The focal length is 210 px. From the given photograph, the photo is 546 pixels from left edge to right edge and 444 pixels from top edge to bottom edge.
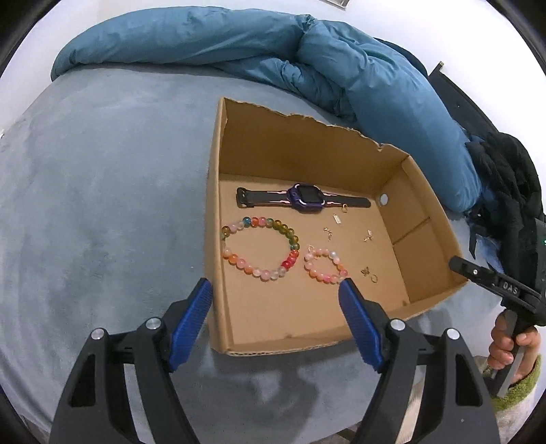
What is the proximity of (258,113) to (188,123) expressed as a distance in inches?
7.05

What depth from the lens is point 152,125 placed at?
10.99 inches

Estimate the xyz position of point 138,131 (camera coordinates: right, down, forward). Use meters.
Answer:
(-0.220, -0.161, 0.263)

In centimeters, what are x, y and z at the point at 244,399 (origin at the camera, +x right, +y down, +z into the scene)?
(-2.6, 15.5, 14.4)

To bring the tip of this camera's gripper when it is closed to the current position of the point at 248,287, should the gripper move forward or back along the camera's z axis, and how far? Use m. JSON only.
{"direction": "forward", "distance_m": 0.078}

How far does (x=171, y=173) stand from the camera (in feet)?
0.808

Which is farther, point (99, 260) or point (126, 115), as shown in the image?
point (126, 115)

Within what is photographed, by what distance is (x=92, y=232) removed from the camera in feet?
0.554

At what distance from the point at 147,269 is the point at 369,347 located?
0.197 m

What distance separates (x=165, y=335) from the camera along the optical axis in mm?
67

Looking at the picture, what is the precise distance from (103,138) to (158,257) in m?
0.237

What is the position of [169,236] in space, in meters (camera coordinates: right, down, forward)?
(-0.110, 0.008, 0.205)

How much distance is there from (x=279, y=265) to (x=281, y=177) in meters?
0.129

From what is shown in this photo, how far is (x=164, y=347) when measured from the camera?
0.206 feet

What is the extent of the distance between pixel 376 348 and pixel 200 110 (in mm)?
429

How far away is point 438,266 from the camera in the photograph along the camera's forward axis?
231 millimetres

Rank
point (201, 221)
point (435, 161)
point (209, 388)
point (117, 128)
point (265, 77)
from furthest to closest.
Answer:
point (265, 77) > point (435, 161) > point (117, 128) > point (201, 221) > point (209, 388)

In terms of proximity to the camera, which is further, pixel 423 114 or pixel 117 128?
pixel 423 114

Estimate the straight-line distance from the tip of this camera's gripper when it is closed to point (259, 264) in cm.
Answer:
9.6

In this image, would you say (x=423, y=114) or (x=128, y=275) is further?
(x=423, y=114)

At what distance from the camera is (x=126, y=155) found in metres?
0.234

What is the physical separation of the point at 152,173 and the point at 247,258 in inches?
6.62

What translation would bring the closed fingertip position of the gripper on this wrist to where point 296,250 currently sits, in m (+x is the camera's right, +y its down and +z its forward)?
(0.028, -0.011, 0.115)

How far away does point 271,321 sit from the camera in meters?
0.198

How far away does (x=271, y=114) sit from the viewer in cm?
20.5

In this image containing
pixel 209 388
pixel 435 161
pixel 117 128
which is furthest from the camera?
pixel 435 161

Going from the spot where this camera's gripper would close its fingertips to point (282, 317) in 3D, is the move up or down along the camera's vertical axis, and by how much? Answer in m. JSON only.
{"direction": "down", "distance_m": 0.056}
